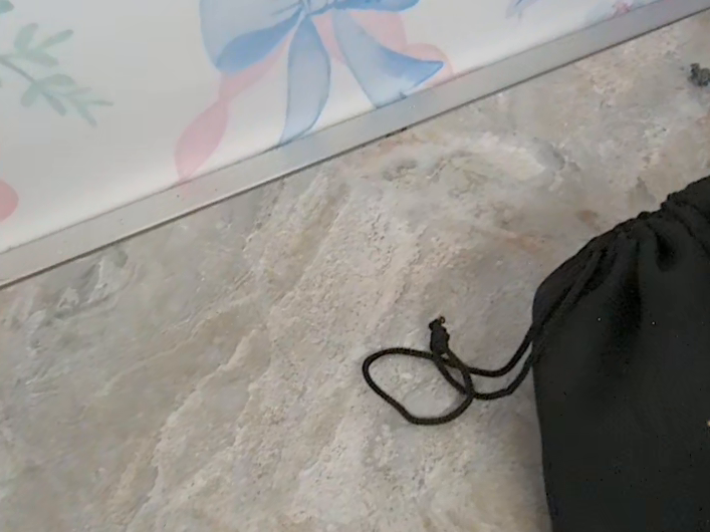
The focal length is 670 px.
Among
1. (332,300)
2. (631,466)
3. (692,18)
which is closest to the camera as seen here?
(631,466)

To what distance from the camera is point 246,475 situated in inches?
11.70

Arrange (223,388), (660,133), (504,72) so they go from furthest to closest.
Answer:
(504,72) → (660,133) → (223,388)

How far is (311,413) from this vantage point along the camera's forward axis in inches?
12.49

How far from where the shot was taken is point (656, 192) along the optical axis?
407mm

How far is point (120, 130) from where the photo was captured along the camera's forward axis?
37.2 cm

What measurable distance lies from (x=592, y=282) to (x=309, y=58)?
0.687ft

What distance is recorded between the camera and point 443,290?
1.187ft

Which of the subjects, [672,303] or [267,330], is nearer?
[672,303]

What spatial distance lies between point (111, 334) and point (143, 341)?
17 mm

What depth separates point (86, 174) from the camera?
0.377 m

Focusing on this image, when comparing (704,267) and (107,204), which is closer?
(704,267)

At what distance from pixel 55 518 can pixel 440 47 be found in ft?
1.134

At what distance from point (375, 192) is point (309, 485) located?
0.170 m

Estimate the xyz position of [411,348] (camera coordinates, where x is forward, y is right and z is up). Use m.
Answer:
(0.340, 0.026, -0.041)

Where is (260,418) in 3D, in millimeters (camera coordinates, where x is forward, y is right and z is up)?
(314, -46, -69)

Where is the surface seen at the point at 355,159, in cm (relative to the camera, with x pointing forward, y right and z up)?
(41.4, -0.2, 5.7)

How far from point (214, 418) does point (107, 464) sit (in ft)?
0.173

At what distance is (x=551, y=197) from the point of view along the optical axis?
40.2 cm

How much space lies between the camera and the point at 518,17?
47.5cm

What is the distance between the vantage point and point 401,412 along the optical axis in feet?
1.033

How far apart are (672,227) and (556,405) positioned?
0.261 feet

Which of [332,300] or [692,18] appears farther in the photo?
[692,18]
